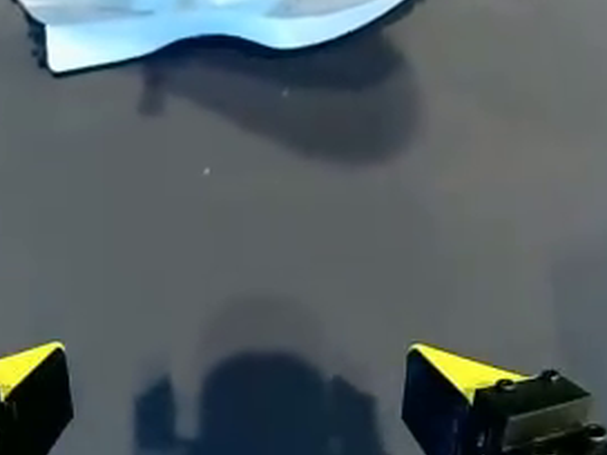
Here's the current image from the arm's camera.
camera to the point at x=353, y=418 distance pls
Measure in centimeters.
Roughly 24 cm.
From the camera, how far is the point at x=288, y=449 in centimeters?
It's about 23 cm away.
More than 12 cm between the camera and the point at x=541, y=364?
Yes.
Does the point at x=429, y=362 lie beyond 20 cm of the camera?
No.
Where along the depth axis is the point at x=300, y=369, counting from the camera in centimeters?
I'd say 24 cm.
